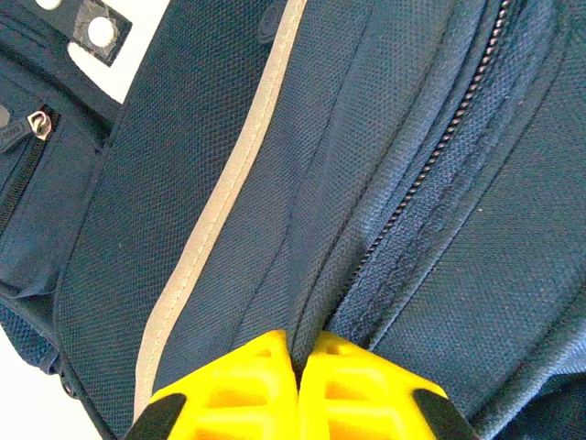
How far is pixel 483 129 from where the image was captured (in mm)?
86

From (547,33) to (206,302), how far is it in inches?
5.06

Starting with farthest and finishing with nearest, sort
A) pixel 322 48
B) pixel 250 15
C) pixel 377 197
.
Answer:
pixel 250 15
pixel 322 48
pixel 377 197

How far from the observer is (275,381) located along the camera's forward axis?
0.224 ft

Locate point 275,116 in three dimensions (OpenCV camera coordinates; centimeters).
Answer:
(-0.6, -3.4, 12.2)

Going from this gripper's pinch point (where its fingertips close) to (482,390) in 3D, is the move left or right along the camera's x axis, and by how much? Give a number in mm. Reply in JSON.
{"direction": "right", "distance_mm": 45}

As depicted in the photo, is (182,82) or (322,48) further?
(182,82)

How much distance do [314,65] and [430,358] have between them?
0.285 feet

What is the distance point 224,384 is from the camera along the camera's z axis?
70mm

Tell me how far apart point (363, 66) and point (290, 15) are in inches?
1.82

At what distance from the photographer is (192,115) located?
14.3 centimetres

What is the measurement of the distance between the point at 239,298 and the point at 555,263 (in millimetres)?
91

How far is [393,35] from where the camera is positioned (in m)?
0.081

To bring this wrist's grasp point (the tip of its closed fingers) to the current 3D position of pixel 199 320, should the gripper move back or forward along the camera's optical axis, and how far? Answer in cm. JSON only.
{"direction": "forward", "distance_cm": 4.3}

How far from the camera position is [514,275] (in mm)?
86

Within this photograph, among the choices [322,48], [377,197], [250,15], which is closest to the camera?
[377,197]

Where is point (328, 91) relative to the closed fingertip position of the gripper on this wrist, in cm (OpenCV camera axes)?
(0.8, -7.0, 0.8)

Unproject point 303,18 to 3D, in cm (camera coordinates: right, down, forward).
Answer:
(0.3, -6.2, 11.1)

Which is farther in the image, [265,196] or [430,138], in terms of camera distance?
[265,196]

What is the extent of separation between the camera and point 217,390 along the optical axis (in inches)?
2.64

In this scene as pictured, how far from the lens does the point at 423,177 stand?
0.085 metres

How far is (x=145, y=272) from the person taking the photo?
15.7 centimetres

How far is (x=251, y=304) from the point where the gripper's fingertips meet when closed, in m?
0.030

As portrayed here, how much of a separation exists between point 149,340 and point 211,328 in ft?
0.131

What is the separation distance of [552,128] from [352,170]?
0.162ft

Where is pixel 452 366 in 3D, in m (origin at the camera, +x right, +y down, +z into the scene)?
(0.040, 0.037, 0.089)

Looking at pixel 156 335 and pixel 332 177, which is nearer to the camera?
pixel 332 177
